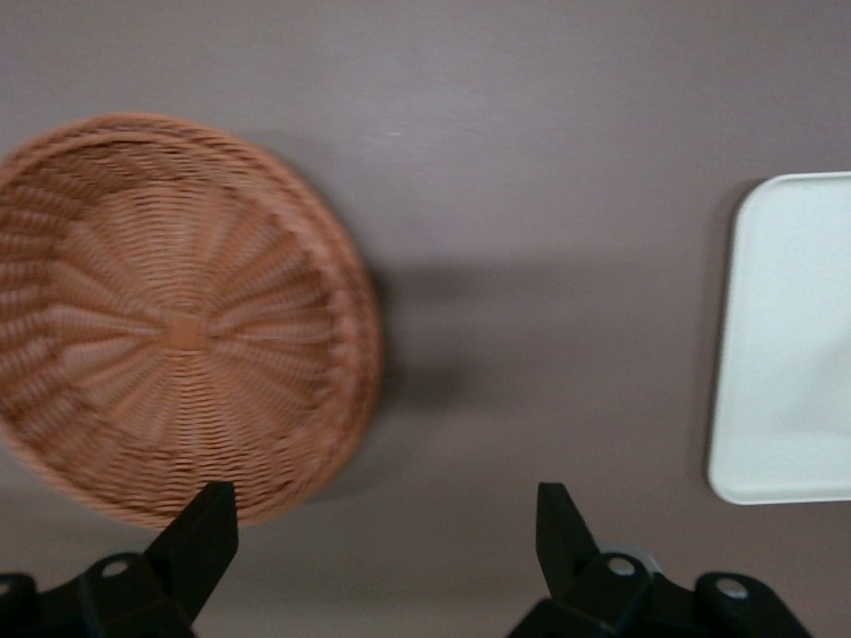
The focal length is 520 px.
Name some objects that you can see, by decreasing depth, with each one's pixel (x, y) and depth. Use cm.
white plastic tray: [782, 424]; 41.7 cm
brown wicker basket: [180, 311]; 38.2 cm

